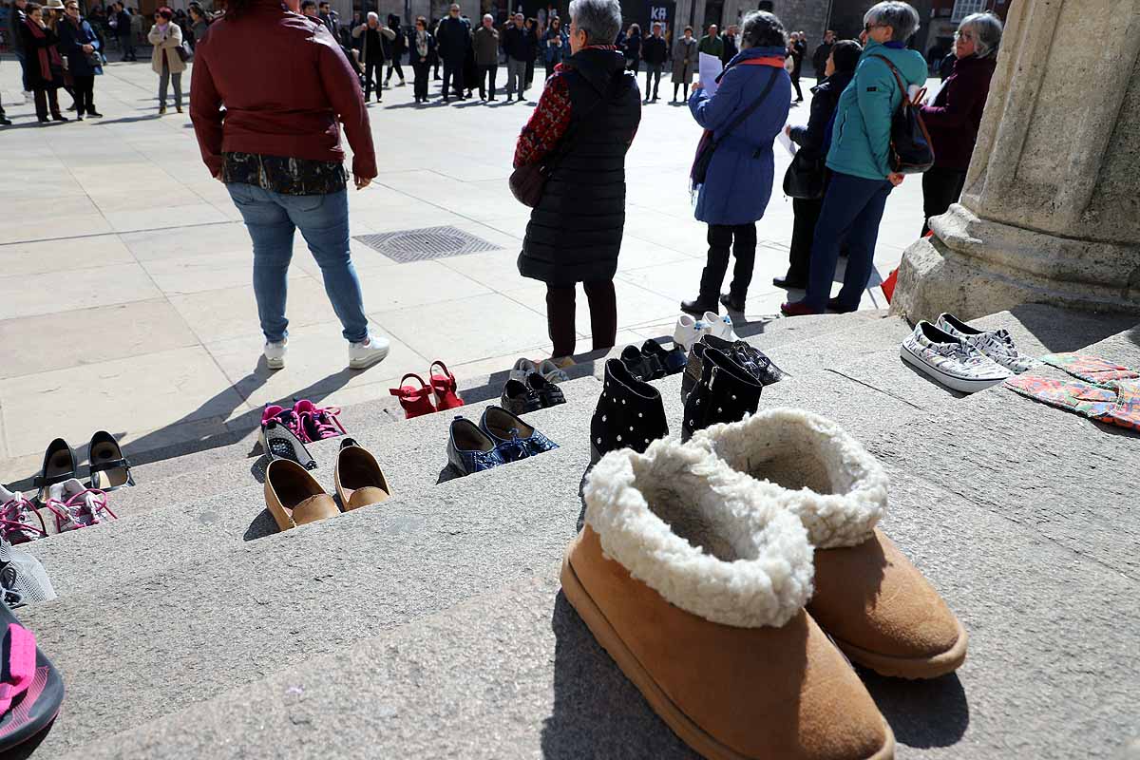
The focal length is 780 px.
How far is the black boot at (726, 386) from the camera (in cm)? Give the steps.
Edges: (701, 343), (701, 430)
True size across the view ≈ 25.6 cm
Size in the image = 430 - 343 = 87 px
Distance = focal length * true size / size in the image = 780 * 25.6 / 87 = 229.5 cm
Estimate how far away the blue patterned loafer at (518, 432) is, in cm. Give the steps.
Edges: (487, 406), (548, 451)
True size across the view ≈ 28.4 cm
Size in the image = sqrt((548 - 487)^2 + (451 - 406)^2) = 76 px
Distance = focal length * true size / size in the image = 780 * 28.4 / 76 = 291.5 cm
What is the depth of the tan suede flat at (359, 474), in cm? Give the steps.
Edges: (348, 437), (368, 505)
True size across the view ≈ 24.7 cm
Size in the image = sqrt((368 - 348)^2 + (505 - 437)^2) = 71 px
Distance = focal length * true size / size in the image = 780 * 24.7 / 71 = 271.4 cm
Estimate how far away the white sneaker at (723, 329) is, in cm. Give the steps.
Edges: (705, 313), (737, 339)
True size across the view ≈ 21.2 cm
Size in the image = sqrt((737 - 705)^2 + (339 - 313)^2) = 41 px
Distance = focal length * true size / size in the image = 780 * 21.2 / 41 = 403.3 cm
